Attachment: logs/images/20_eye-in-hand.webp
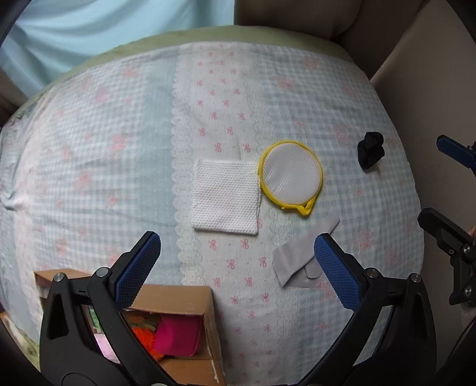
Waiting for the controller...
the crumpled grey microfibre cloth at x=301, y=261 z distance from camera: 24.0 cm
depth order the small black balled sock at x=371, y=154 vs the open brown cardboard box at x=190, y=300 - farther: the small black balled sock
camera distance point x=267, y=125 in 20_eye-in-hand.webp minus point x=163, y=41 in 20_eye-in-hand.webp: -5.4 cm
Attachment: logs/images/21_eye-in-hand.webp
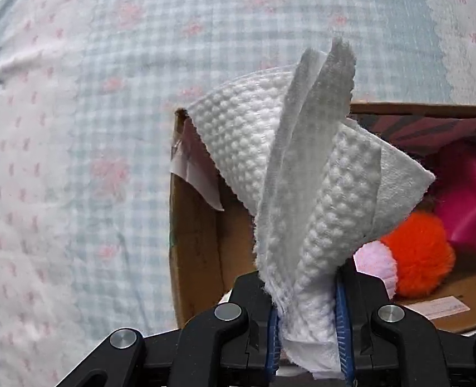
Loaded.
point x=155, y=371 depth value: 7.3 cm
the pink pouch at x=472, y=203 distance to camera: 24.5 cm
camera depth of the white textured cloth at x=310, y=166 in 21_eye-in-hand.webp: 8.2 cm
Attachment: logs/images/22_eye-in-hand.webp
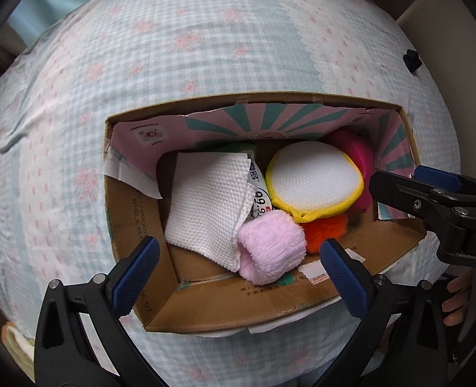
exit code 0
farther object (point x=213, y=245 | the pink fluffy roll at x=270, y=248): point x=213, y=245
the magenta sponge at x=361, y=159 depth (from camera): 18.6 cm
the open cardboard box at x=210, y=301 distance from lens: 15.1 cm
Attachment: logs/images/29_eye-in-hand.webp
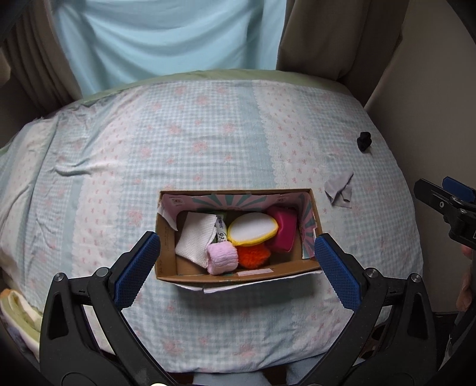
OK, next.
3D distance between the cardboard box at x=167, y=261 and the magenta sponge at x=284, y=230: 24.9 cm
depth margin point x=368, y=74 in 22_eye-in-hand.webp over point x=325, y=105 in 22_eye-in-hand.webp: 10.6 cm
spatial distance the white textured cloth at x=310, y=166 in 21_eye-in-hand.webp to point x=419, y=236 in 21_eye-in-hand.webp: 21.0 cm
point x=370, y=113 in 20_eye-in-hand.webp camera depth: 33.8 cm
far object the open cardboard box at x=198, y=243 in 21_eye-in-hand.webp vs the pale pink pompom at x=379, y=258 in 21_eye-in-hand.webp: the open cardboard box
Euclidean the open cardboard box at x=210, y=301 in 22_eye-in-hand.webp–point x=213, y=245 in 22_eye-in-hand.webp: 5.7 cm
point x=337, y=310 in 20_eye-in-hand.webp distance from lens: 23.1 cm
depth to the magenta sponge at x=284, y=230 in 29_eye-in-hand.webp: 36.8 cm
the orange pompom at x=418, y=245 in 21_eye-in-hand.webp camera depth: 24.1 cm
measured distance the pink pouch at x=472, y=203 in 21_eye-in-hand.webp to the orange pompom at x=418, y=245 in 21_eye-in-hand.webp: 6.7 cm
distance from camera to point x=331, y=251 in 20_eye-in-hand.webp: 8.4 cm
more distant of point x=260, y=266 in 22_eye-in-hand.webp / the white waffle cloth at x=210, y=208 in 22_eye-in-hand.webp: the white waffle cloth at x=210, y=208 in 22_eye-in-hand.webp
